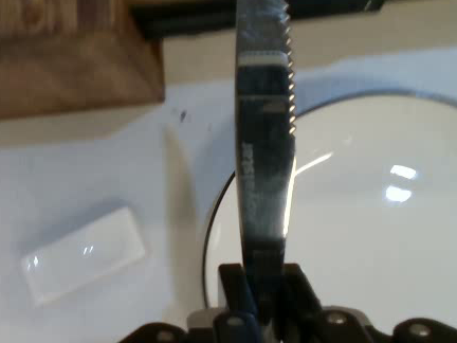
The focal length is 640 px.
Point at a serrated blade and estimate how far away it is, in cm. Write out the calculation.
Position in the image: (263, 92)
Edges: (236, 129), (293, 129)
Apparent size = 293 − 236 = 57 px
True size ≈ 1.5 cm
Distance from the camera = focal length × true size / apparent size = 640 × 1.5 / 57 = 16.8 cm
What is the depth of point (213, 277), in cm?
34.9
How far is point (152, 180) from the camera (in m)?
0.378
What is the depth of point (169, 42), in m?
0.383
